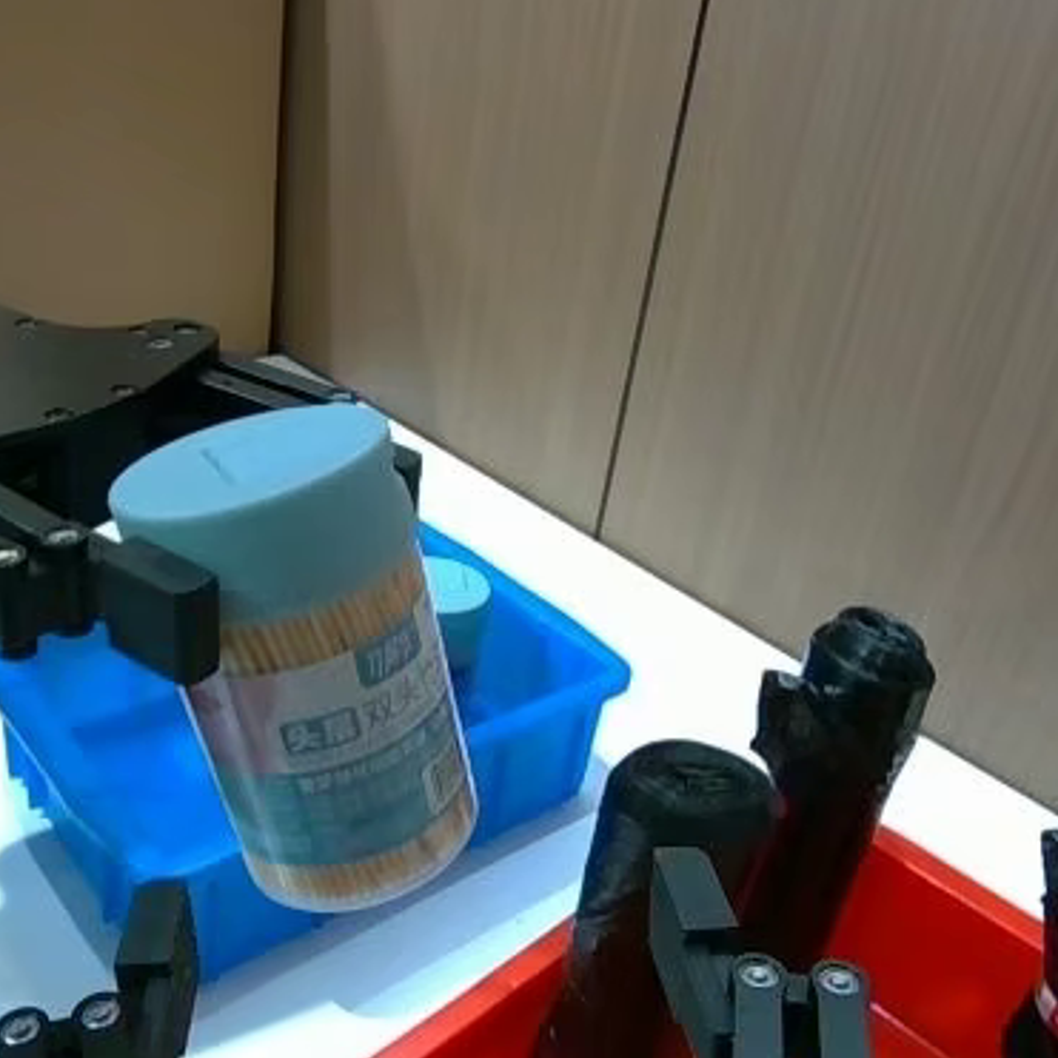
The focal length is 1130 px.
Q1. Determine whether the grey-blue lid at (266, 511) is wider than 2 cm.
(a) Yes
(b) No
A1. a

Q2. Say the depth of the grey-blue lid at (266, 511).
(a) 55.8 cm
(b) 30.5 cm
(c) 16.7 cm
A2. c

